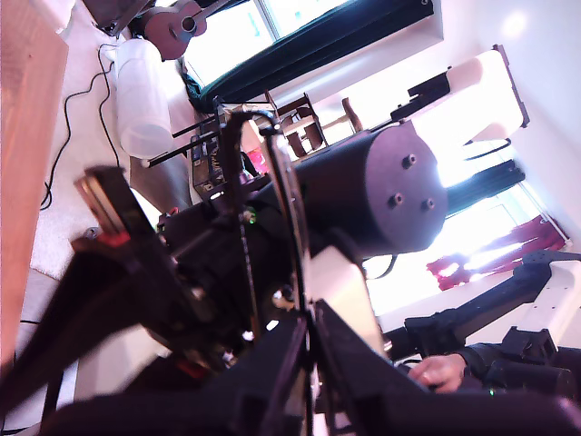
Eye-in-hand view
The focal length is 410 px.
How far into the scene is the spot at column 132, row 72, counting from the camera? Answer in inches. Close to 91.1 inches.
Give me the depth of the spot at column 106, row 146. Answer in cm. Roughly 196.2 centimeters.
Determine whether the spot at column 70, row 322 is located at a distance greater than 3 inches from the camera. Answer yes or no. yes
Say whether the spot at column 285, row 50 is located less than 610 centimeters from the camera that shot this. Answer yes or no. yes
